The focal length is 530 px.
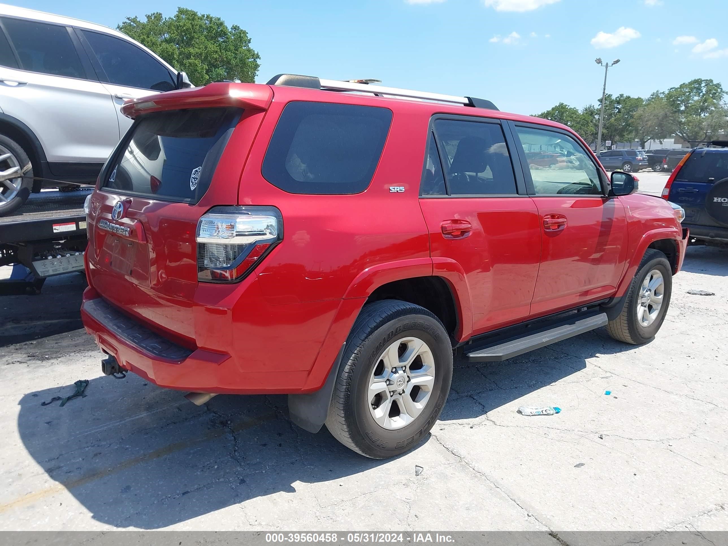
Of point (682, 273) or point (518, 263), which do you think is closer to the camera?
point (518, 263)

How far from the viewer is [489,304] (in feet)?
11.3

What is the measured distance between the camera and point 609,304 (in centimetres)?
471

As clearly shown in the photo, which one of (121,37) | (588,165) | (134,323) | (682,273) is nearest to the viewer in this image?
(134,323)

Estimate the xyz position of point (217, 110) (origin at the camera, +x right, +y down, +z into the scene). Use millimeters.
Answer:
(-722, -801, 2627)

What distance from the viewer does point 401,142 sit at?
3.01 metres

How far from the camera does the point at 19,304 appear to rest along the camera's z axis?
6.04 m

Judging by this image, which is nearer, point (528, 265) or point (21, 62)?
point (528, 265)

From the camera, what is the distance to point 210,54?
43625mm

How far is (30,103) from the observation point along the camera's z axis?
4883 mm

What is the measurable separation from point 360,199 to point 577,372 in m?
2.82

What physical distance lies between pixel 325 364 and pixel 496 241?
55.5 inches

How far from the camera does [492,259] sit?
3359 millimetres

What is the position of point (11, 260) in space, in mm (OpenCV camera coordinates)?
(-3141, -115, 4746)

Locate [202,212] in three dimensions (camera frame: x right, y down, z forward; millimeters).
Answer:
(-728, -272, 2396)

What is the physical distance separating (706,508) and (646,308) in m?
2.61

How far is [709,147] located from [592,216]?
22.2 ft

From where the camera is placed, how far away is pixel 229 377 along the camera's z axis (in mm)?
2480

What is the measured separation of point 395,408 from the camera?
3.15 metres

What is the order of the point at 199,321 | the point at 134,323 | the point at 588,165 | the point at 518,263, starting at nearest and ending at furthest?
the point at 199,321, the point at 134,323, the point at 518,263, the point at 588,165

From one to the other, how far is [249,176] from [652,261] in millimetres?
4008

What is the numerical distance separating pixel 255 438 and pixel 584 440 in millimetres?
2078

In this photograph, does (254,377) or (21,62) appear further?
(21,62)
